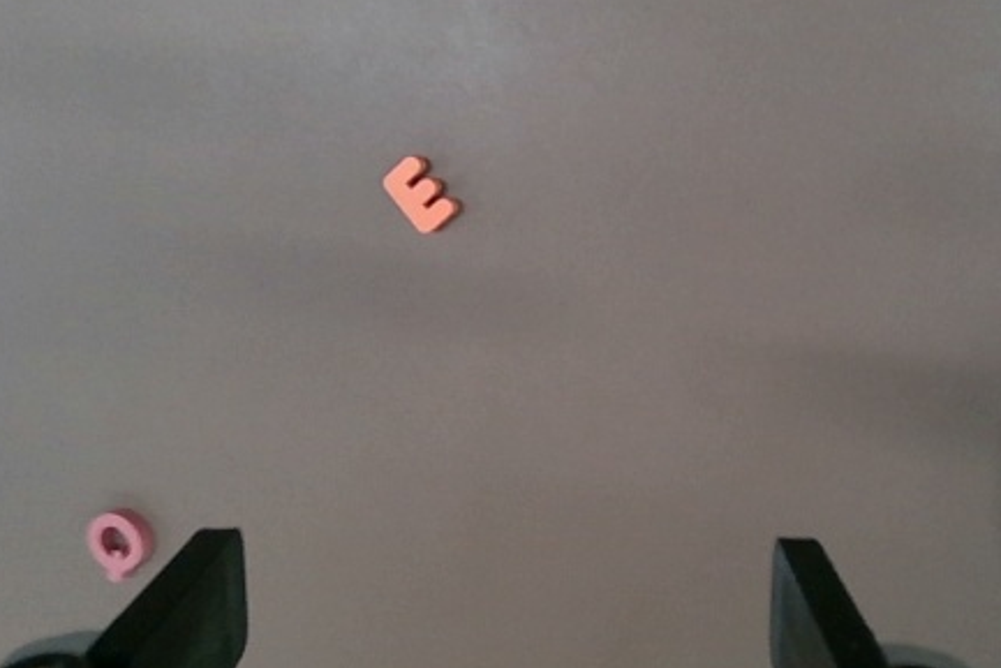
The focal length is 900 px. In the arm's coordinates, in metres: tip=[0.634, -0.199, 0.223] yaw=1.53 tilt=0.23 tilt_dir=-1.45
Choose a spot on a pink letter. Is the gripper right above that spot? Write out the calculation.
Pink letter: at (119, 546)
Going straight down, the gripper lands at: (662, 319)
Gap right in the picture ~ -0.290 m
Gap up in the picture ~ -0.133 m
Picture right, in the arm's axes = (cos(yaw), sin(yaw)) = (cos(1.53), sin(1.53)) = (0.041, 0.999)
Picture up, in the arm's axes = (-sin(yaw), cos(yaw)) = (-0.999, 0.041)
Move = gap right * picture right + gap up * picture up = -0.290 * (0.041, 0.999) + (-0.133) * (-0.999, 0.041) = (0.121, -0.295) m
Target = tip + move = (0.634, -0.199) + (0.121, -0.295) = (0.755, -0.494) m
Distance to move = sqrt(0.121**2 + (-0.295)**2) = 0.319 m
Lined up (within 0.02 m)? 0.319 >= 0.02, so no
